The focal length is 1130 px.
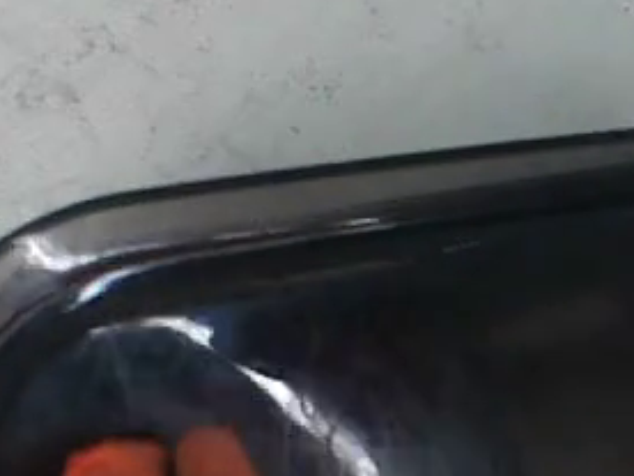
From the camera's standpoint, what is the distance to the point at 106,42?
20.3cm

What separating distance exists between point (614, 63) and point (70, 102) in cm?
11.7

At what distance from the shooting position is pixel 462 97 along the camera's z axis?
0.231m

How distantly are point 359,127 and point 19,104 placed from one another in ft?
0.216

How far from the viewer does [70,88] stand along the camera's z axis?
7.79 inches

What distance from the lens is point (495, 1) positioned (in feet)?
0.786

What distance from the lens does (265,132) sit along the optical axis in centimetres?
21.2

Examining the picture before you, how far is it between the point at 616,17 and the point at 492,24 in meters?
0.030

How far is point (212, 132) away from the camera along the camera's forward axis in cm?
20.8

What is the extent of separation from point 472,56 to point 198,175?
6.4 centimetres

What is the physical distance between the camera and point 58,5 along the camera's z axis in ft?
0.658

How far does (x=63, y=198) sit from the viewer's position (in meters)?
0.193

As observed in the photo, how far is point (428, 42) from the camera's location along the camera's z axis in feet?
0.757

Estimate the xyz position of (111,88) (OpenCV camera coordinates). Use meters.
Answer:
(-0.037, -0.027, 0.201)

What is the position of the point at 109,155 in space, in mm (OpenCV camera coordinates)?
(-37, -15, 198)

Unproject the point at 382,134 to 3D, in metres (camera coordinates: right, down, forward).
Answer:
(0.012, -0.020, 0.222)
